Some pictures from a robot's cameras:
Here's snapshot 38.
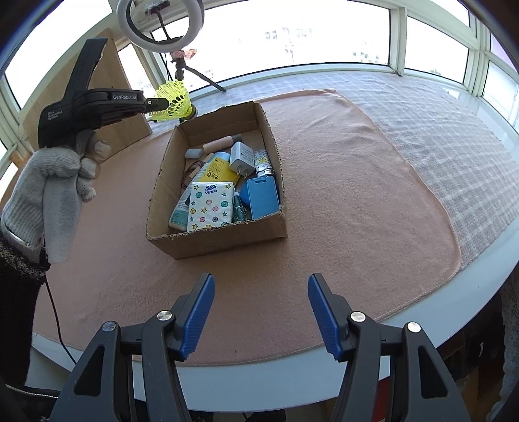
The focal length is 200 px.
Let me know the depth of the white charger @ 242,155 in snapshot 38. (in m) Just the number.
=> 0.280
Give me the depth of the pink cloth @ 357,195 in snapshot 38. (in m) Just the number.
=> 0.254
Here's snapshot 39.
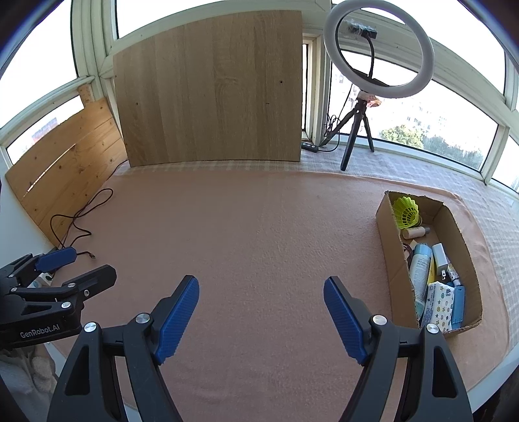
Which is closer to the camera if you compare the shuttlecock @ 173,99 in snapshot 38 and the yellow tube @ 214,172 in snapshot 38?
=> shuttlecock
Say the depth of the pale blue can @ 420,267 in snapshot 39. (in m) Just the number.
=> 0.238
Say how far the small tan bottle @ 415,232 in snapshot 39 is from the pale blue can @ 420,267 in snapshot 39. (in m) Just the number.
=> 0.083
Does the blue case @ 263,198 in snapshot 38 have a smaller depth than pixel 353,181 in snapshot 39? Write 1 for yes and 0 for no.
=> 1
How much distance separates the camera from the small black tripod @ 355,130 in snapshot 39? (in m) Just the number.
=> 0.421
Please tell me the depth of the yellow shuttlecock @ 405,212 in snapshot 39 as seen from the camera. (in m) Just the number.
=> 0.300
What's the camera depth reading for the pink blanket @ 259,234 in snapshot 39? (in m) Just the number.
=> 0.343
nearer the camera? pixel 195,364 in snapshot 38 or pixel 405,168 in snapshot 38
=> pixel 195,364 in snapshot 38
